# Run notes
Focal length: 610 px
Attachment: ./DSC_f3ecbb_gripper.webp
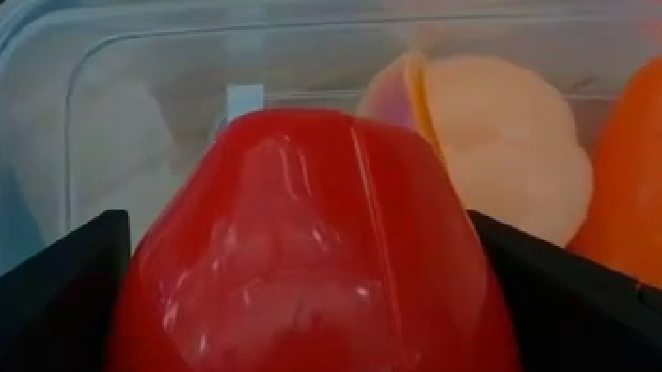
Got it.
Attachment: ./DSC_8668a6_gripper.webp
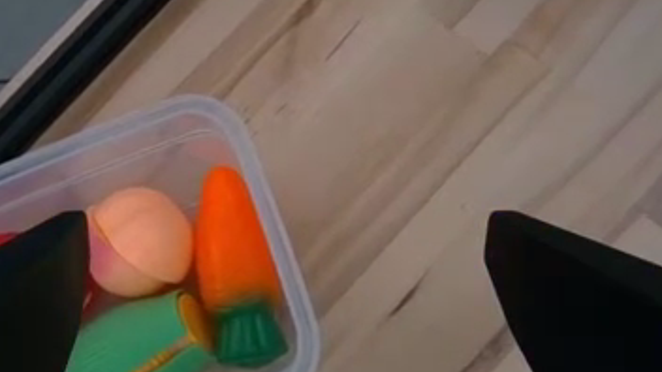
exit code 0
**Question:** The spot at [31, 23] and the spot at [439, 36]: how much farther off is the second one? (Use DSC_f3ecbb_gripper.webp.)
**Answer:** 7.1 cm

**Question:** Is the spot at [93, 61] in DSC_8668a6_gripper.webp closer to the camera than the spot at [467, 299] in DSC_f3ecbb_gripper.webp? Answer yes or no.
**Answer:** No

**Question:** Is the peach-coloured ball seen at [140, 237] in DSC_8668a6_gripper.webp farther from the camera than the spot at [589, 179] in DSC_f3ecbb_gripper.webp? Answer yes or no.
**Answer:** Yes

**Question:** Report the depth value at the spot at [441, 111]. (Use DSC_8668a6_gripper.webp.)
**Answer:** 31.3 cm

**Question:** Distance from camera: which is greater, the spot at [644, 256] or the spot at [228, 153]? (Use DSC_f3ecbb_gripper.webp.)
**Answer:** The spot at [644, 256]

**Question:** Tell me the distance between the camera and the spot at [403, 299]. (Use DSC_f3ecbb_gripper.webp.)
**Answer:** 7.4 cm

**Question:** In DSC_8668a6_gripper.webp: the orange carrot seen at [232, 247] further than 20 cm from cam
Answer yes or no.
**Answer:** Yes

